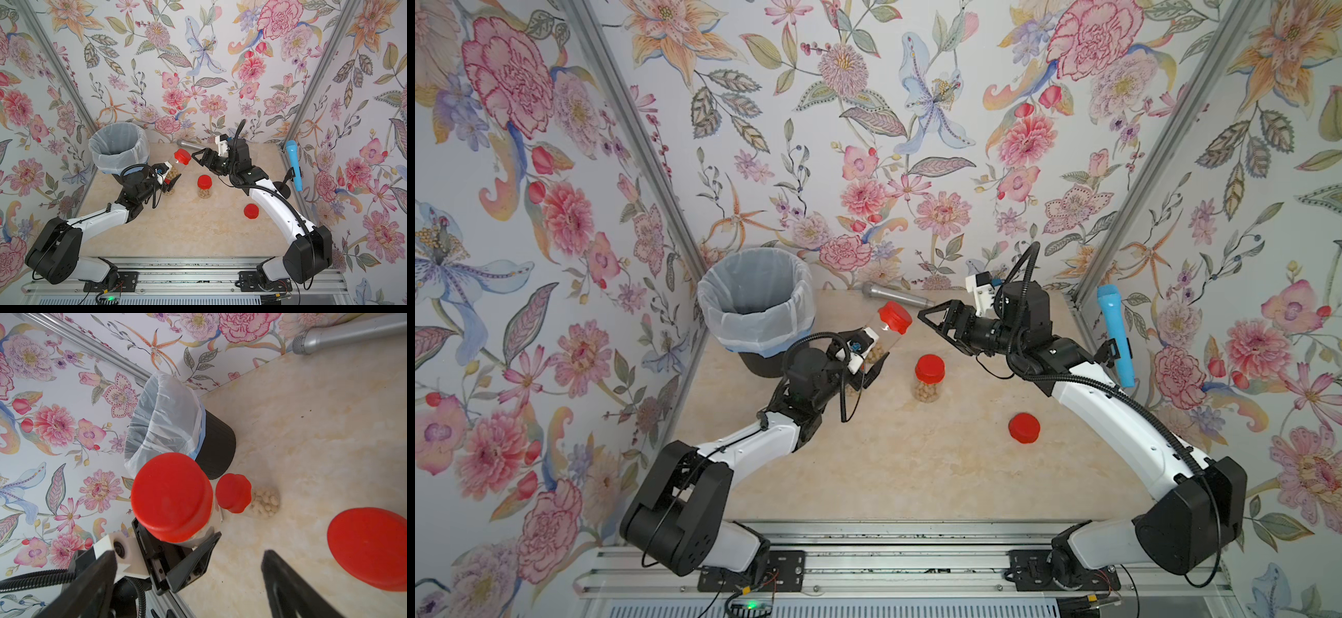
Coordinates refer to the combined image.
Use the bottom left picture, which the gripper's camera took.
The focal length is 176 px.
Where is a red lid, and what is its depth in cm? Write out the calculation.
Pixel: (172, 500)
Opposite edges: (145, 464), (198, 530)
Size in pixels = sqrt((198 - 145)**2 + (530 - 464)**2) = 85 px
Actual size ~ 6.6 cm
Distance = focal length * actual size / size in pixels = 176 * 6.6 / 85 = 13.7 cm
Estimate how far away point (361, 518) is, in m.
0.17
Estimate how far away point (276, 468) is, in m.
0.40
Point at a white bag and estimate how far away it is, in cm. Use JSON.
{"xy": [174, 421], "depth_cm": 36.9}
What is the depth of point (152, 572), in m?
0.22
